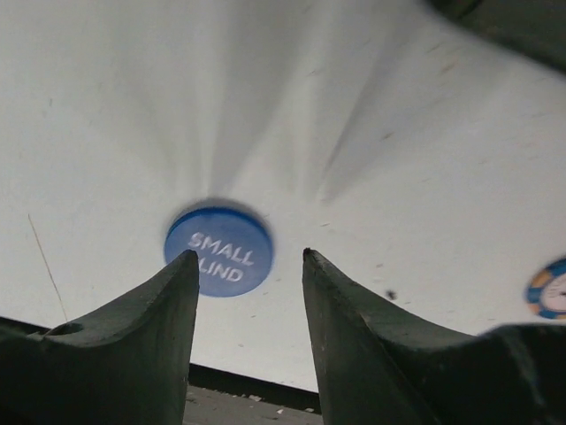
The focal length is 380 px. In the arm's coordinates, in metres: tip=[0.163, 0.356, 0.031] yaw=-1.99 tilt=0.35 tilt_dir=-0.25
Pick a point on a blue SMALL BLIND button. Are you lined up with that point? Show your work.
Blue SMALL BLIND button: pixel (216, 230)
Where the gripper would land: (252, 233)
Error right in the picture ≈ -0.016 m
Error up in the picture ≈ 0.002 m
Picture right, in the arm's axes = (cos(yaw), sin(yaw)) = (cos(-1.99), sin(-1.99)) = (-0.407, -0.913)
Picture up, in the arm's axes = (-sin(yaw), cos(yaw)) = (0.913, -0.407)
Move = error right × picture right + error up × picture up = -0.016 × (-0.407, -0.913) + 0.002 × (0.913, -0.407) = (0.008, 0.014) m
Goal = tip + move = (0.163, 0.356) + (0.008, 0.014) = (0.171, 0.370) m
Length of the move = √(0.008² + 0.014²) = 0.016 m
Lined up (within 0.02 m)? 0.016 < 0.02, so yes
